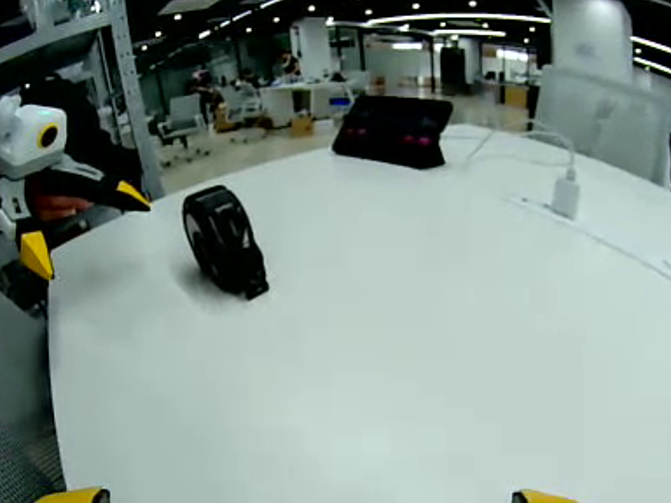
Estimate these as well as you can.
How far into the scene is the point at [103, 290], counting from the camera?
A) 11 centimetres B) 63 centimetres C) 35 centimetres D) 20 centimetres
C

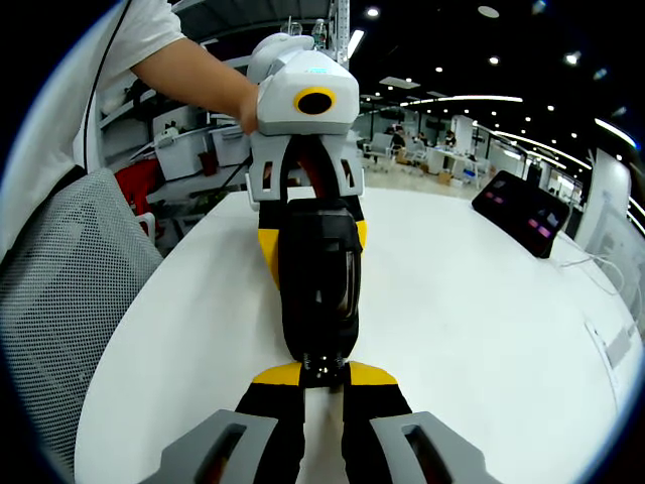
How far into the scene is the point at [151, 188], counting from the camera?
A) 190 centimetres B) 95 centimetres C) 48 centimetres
B

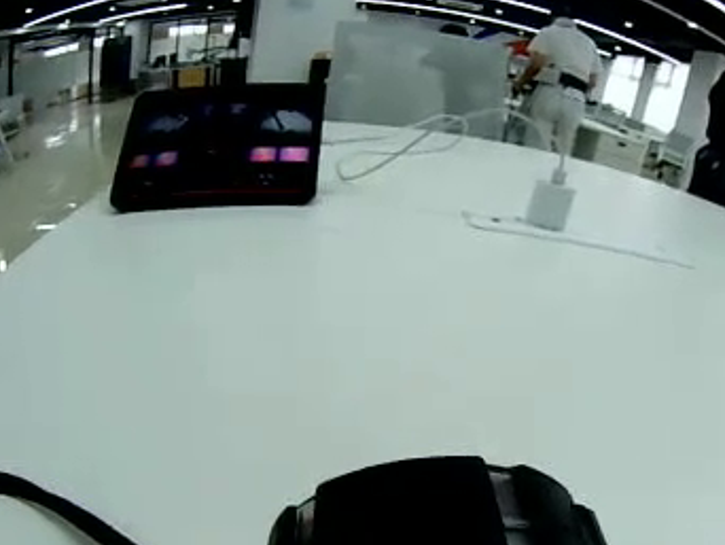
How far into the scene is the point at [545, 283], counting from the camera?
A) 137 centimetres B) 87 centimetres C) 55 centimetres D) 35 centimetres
D

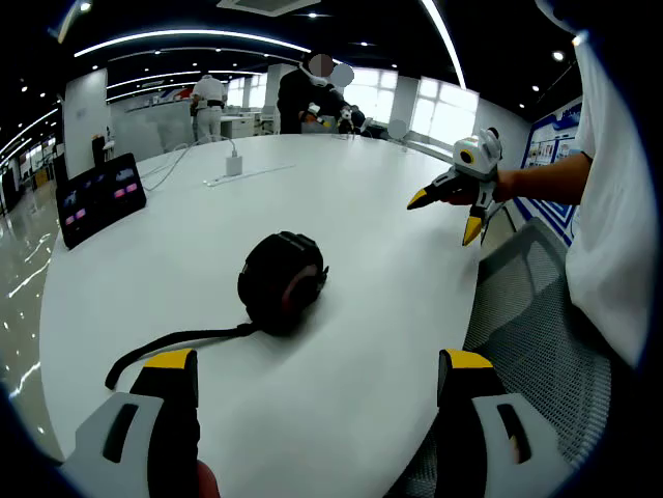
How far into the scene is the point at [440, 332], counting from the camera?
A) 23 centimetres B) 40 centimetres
A

